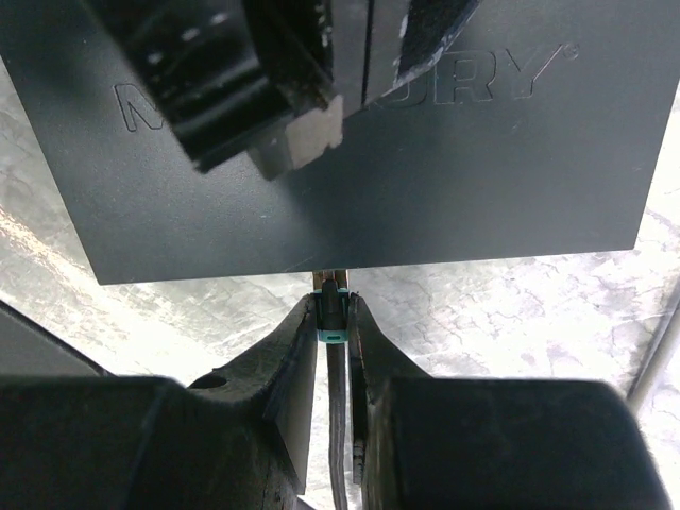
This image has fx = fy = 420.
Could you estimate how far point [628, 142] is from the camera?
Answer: Estimated at 0.119 m.
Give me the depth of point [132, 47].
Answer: The camera is 0.031 m from point [132, 47].
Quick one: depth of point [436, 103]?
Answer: 0.108 m, roughly.
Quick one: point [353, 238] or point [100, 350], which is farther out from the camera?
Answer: It's point [100, 350].
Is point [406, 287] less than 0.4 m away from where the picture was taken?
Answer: yes
